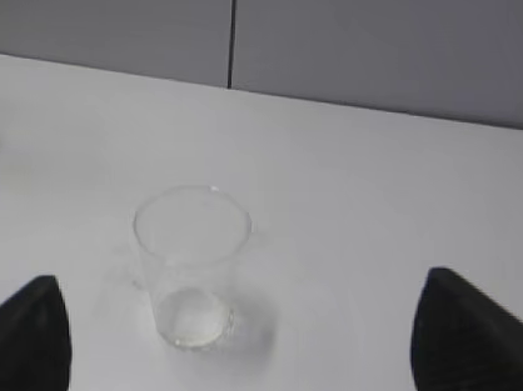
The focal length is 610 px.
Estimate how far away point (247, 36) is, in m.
0.63
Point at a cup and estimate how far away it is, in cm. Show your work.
Location: (192, 231)
Edges: (183, 186), (218, 339)
Size in pixels = √((218 − 183)² + (339 − 186)²) = 157 px
Physical size ≈ 10.8 cm
Distance from the camera = focal length × physical size / size in pixels = 610 × 10.8 / 157 = 42.0 cm
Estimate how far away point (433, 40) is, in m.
0.60
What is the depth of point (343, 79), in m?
0.65
